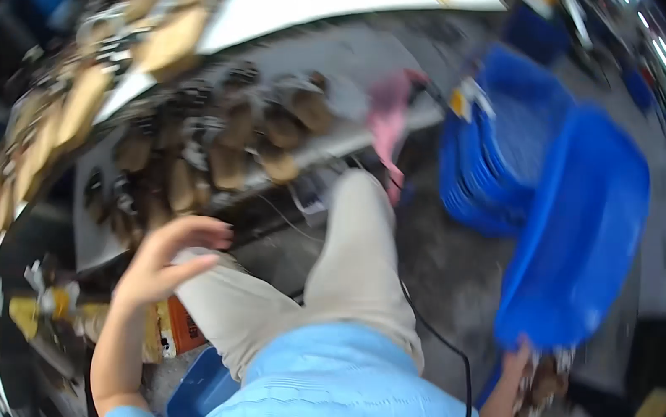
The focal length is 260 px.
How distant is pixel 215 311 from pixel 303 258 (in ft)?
1.954

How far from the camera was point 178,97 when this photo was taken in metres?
0.594

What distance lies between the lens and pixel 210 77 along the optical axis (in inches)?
26.58

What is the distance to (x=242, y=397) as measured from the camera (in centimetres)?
19.8

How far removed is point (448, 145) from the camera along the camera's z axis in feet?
2.681

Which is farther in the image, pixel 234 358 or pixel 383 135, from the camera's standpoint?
pixel 383 135

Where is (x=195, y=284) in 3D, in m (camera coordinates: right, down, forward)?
(-0.317, 0.172, 0.520)

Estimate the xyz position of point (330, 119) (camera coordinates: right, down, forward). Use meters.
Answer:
(-0.004, -0.219, 0.614)

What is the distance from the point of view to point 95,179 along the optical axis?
1.964 ft

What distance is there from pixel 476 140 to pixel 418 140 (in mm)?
393

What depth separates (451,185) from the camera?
0.838 metres

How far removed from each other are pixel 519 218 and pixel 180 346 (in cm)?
109.9

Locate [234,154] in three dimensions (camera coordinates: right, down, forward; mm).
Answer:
(-226, -127, 564)

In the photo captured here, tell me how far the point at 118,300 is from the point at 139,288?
3.9 centimetres

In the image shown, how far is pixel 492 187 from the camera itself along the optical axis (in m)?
0.635

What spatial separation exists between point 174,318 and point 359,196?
0.698m

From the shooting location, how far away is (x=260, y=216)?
98.5 centimetres

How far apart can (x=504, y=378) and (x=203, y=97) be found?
109.2cm

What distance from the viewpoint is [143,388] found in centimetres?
78.7
